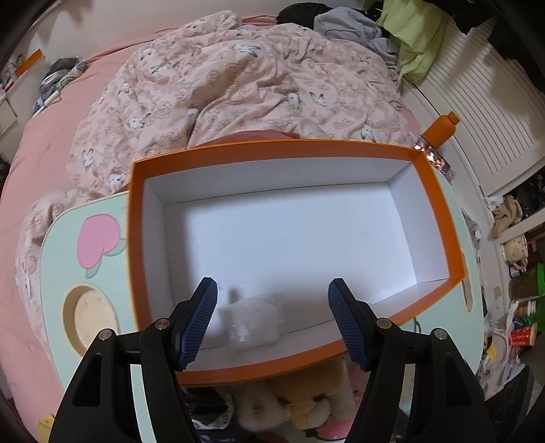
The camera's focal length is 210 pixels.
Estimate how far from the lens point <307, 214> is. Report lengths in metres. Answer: 0.185m
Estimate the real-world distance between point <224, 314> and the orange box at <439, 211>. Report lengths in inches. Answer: 8.2in
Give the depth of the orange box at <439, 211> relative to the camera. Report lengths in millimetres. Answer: 150mm
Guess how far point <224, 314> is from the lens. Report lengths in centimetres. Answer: 14.5cm
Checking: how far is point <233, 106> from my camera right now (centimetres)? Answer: 36.9cm
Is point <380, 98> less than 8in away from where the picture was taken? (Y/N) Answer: N
